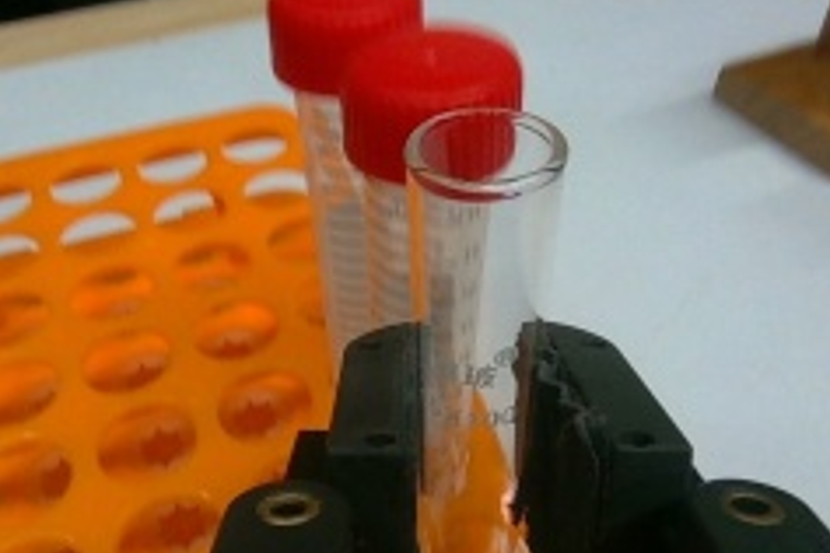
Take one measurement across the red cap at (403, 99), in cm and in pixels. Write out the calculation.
Physical size ≈ 1.9 cm
Edge pixels: (344, 137), (502, 39)
Size in pixels = √((502 − 344)² + (137 − 39)²) = 186 px
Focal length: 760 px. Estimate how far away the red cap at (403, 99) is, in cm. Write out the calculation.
Depth = focal length × physical size ÷ size in pixels = 760 × 1.9 ÷ 186 = 7.8 cm
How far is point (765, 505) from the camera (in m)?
0.07
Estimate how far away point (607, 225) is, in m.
0.26
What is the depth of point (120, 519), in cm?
13.0
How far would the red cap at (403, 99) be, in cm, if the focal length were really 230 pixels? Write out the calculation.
Depth = focal length × physical size ÷ size in pixels = 230 × 1.9 ÷ 186 = 2.3 cm
